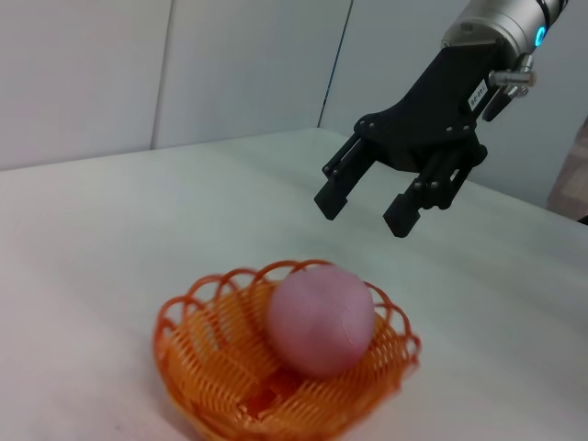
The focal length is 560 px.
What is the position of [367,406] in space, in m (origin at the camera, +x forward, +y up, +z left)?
(0.284, -0.093, -0.040)

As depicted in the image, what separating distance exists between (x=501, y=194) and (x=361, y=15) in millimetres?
331

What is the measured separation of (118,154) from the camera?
22.55 inches

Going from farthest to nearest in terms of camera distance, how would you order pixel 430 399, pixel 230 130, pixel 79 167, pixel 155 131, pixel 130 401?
pixel 230 130, pixel 155 131, pixel 79 167, pixel 430 399, pixel 130 401

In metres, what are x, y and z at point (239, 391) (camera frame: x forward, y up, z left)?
(0.287, -0.086, 0.025)

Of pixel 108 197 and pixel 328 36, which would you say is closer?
pixel 108 197

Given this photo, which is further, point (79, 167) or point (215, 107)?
point (215, 107)

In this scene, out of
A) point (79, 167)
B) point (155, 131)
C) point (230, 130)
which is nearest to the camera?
point (79, 167)

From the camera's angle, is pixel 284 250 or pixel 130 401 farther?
pixel 284 250

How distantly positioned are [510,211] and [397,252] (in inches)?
10.99

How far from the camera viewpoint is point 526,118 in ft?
2.512

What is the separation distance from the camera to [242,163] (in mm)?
642

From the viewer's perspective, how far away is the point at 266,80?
72.5 centimetres

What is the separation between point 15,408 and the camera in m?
0.255

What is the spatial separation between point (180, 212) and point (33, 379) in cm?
22.7

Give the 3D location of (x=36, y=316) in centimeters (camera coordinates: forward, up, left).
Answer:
(31.5, -5.2, 14.0)

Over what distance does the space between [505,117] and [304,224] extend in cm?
40.7

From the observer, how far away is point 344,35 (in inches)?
33.54

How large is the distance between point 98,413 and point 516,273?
0.416 metres

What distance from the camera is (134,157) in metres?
0.575

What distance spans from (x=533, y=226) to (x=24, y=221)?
1.852 feet

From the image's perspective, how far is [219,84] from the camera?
0.649 m

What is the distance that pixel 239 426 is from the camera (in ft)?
0.861
